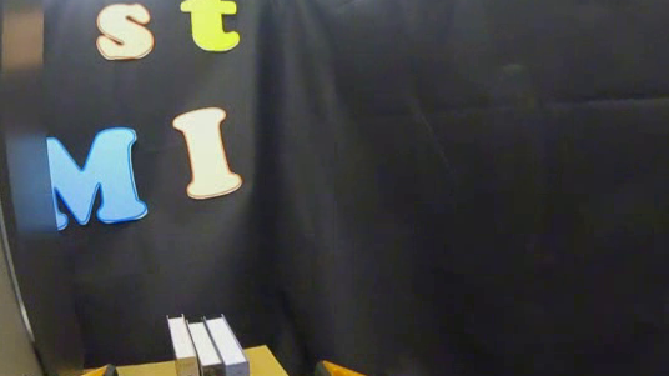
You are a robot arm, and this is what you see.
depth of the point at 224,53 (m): 1.286
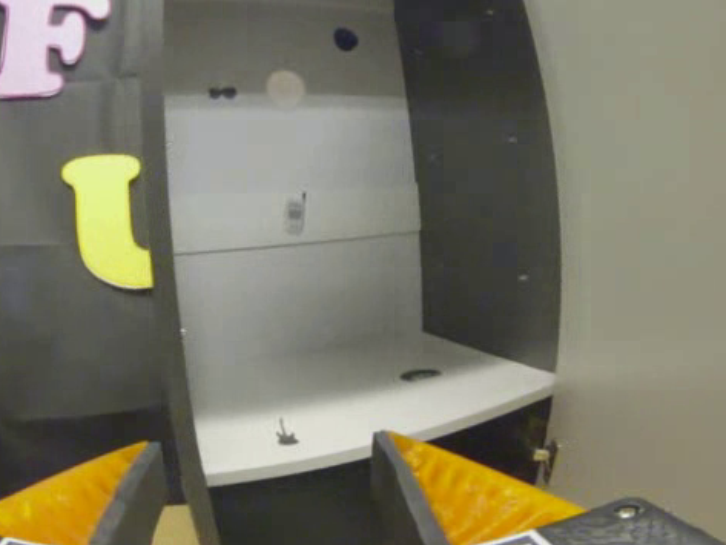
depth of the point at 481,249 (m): 0.582
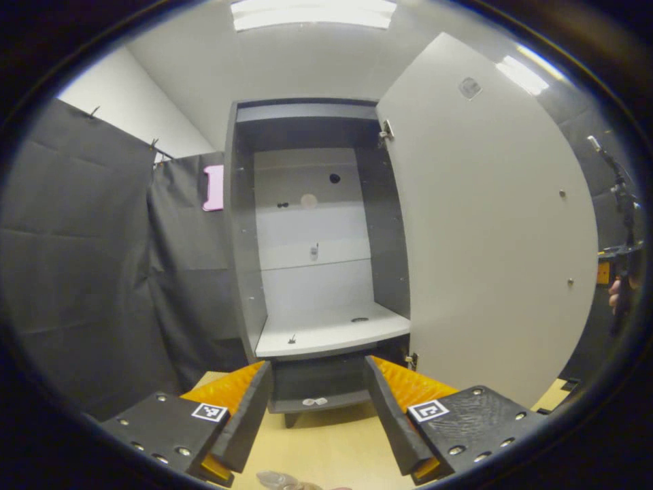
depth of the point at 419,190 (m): 0.372
